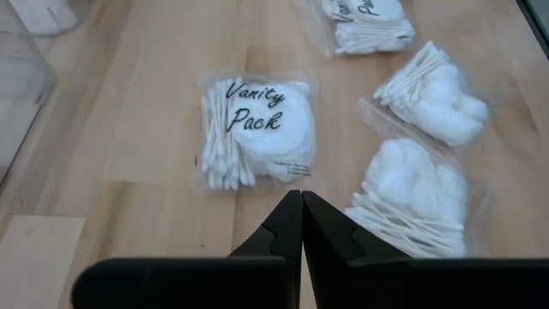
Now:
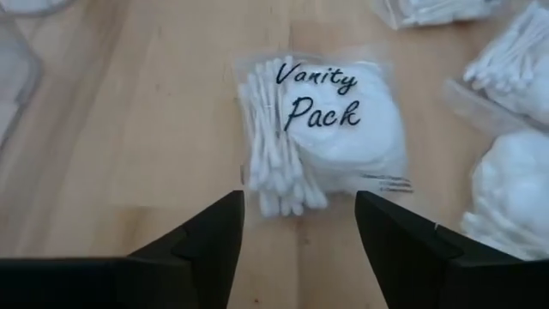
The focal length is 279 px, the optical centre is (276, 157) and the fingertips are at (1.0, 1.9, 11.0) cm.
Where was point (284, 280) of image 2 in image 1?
[222, 233]
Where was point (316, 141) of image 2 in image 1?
[248, 139]
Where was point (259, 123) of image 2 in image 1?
[213, 124]
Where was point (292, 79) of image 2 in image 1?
[238, 95]
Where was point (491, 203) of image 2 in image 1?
[370, 186]
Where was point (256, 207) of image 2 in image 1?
[206, 182]
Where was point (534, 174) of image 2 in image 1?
[403, 167]
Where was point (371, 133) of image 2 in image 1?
[286, 134]
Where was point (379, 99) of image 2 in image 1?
[298, 111]
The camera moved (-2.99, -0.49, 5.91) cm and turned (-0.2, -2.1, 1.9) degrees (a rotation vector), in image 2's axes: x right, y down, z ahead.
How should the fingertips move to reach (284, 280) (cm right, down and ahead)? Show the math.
Match in image 1: (222, 233)
Lens distortion: small
Corrected for the turn = (222, 233) rotated by (0.2, 2.1, -1.9) degrees = (235, 233)
Disparity in x = 235 - 284 = -49 px
Pixels from centre = 235 - 276 = -41 px
Depth = (focal length * move right - pixels from centre * move ahead) / disparity = (279 * (-2.99) - (-41) * 5.91) / (-49) = (-834.21 - (-242.31)) / (-49) = -591.9 / (-49) = 12.1 cm
Right of the camera = (x - centre x) * depth / focal length = (284 - 276) * 12.1 / 279 = 0.3 cm
Down from the camera = (y - centre y) * depth / focal length = (280 - 157) * 12.1 / 279 = 5.3 cm
Offset = (right, down, depth) - fingertips = (0.3, 5.3, 12.1) - (1.0, 1.9, 11.0) = (-0.7, 3.4, 1.1) cm
If I closed now, would that point be between the fingertips? no
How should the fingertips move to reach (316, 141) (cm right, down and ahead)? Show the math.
Match in image 1: (248, 139)
Lens distortion: small
Corrected for the turn = (248, 139) rotated by (0.2, 2.1, -1.9) degrees = (258, 139)
Disparity in x = 258 - 316 = -58 px
Pixels from centre = 258 - 276 = -18 px
Depth = (focal length * move right - pixels from centre * move ahead) / disparity = (279 * (-2.99) - (-18) * 5.91) / (-58) = (-834.21 - (-106.38)) / (-58) = -727.83 / (-58) = 12.5 cm
Right of the camera = (x - centre x) * depth / focal length = (316 - 276) * 12.5 / 279 = 1.8 cm
Down from the camera = (y - centre y) * depth / focal length = (141 - 157) * 12.5 / 279 = -0.7 cm
Offset = (right, down, depth) - fingertips = (1.8, -0.7, 12.5) - (1.0, 1.9, 11.0) = (0.8, -2.6, 1.5) cm
If I closed now, would that point be between the fingertips? no
